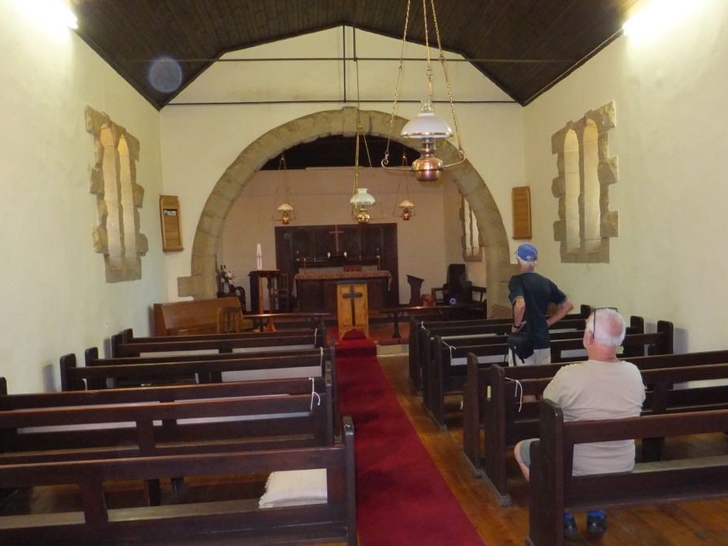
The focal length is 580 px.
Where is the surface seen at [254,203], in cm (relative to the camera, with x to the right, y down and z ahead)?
(-289, -183, 1534)

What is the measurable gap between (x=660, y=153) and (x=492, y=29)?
2.85 metres

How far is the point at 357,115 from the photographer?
824 cm

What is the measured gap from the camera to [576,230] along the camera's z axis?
7178mm

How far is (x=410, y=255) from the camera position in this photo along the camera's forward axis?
51.6 ft

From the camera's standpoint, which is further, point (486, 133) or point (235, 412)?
point (486, 133)

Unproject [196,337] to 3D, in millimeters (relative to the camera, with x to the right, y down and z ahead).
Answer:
(-1680, 650, 5840)

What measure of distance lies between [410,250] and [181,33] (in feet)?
32.5

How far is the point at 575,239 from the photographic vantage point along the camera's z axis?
7162 mm

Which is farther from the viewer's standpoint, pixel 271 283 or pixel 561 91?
pixel 271 283

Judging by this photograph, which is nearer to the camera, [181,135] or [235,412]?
[235,412]

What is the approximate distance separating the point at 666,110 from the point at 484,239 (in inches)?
151

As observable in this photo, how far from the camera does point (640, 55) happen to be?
5467 millimetres

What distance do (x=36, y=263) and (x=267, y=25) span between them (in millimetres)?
4616

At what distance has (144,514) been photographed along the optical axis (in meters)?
2.20

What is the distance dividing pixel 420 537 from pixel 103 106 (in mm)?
5218

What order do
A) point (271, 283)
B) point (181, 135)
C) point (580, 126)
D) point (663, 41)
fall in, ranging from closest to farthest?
1. point (663, 41)
2. point (580, 126)
3. point (181, 135)
4. point (271, 283)

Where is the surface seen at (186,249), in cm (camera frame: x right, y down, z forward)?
(-246, -32, 809)

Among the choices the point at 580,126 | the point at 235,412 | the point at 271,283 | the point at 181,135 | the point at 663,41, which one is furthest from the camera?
the point at 271,283

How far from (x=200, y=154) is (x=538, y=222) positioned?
483 centimetres

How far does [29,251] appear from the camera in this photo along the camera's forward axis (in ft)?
14.1

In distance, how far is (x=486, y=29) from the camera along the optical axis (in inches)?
280

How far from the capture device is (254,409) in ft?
9.70
